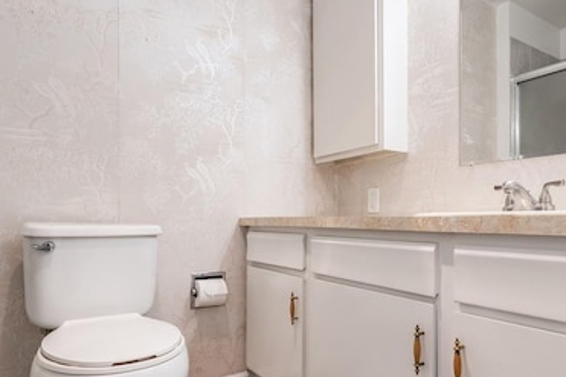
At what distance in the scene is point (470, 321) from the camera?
2.80 feet

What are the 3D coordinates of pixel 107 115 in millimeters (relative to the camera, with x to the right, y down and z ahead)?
(-651, -269, 1746)

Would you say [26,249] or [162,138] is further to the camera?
[162,138]

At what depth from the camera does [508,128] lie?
143 cm

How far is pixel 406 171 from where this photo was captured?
1.82 m

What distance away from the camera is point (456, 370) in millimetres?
861

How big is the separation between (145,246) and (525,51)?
59.1 inches

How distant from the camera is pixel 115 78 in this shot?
1768mm

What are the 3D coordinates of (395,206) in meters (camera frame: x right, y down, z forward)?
(0.52, 0.09, 1.86)

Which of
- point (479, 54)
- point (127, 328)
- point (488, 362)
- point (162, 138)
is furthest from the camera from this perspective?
point (162, 138)

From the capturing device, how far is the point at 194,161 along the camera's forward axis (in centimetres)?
188

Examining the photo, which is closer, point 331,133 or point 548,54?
point 548,54

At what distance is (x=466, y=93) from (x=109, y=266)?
1419 mm

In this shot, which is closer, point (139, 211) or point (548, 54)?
point (548, 54)

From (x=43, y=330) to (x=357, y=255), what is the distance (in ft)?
3.81

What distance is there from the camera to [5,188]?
1.59 meters

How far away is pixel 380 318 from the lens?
3.62ft

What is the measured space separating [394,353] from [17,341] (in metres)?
1.30

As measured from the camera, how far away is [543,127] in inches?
51.9

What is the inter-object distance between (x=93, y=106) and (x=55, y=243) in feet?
1.88

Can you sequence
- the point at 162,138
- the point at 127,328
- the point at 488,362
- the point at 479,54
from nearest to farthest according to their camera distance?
the point at 488,362
the point at 127,328
the point at 479,54
the point at 162,138

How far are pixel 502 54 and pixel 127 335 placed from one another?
153 centimetres

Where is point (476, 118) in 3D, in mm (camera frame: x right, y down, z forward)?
(738, -264, 1532)
